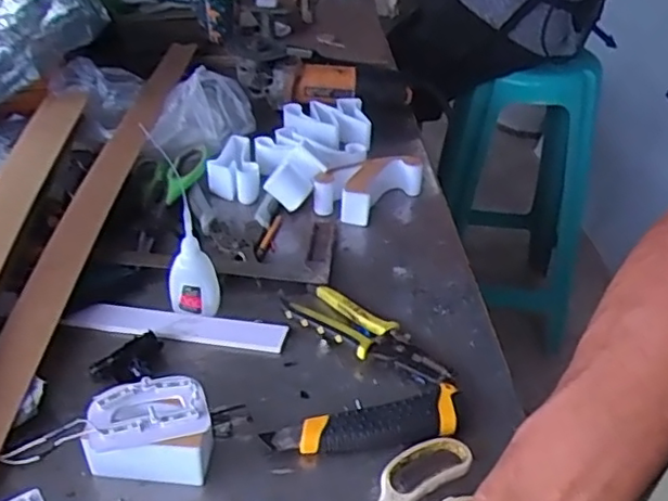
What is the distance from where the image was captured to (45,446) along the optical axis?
18.35 inches

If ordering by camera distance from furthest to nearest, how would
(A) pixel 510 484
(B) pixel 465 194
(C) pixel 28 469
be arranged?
(B) pixel 465 194, (C) pixel 28 469, (A) pixel 510 484

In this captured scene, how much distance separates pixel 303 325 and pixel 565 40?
1042mm

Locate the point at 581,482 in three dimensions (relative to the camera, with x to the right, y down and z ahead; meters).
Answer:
(0.118, 0.110, 0.320)

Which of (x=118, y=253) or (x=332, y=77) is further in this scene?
(x=332, y=77)

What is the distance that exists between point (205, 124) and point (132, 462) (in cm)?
48.6

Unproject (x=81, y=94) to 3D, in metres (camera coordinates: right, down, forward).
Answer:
(-0.332, -0.205, 0.883)

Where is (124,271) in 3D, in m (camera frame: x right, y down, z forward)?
(-0.207, 0.021, 0.663)

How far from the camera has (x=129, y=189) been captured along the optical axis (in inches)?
29.46

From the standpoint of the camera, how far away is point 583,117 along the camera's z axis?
1.413 m

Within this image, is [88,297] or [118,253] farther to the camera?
[118,253]

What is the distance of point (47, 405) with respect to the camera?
53.1 cm

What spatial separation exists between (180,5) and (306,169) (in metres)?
0.657

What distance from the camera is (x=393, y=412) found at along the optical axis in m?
0.520

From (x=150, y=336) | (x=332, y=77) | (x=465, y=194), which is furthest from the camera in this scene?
(x=465, y=194)

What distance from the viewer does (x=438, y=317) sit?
639 millimetres

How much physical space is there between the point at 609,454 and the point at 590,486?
0.059 ft

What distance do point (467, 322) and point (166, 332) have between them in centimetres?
28.0

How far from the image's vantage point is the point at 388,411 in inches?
20.48

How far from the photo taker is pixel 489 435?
528mm

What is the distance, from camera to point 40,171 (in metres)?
0.762

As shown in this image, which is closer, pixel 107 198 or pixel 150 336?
pixel 150 336

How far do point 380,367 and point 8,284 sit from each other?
1.186 ft
